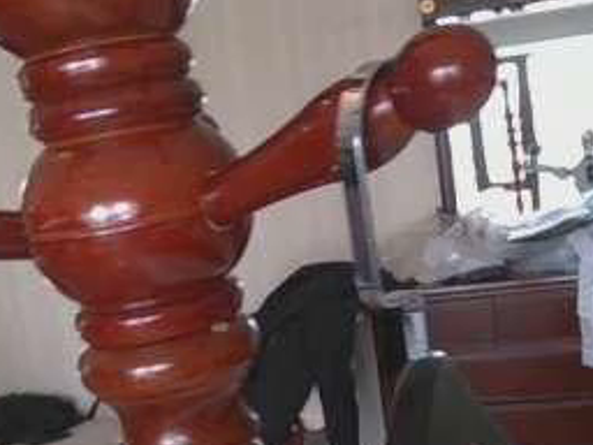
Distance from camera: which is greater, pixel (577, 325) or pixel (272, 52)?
pixel (272, 52)
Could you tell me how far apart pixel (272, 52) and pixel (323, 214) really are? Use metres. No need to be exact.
0.6
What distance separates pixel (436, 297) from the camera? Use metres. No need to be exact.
2.9
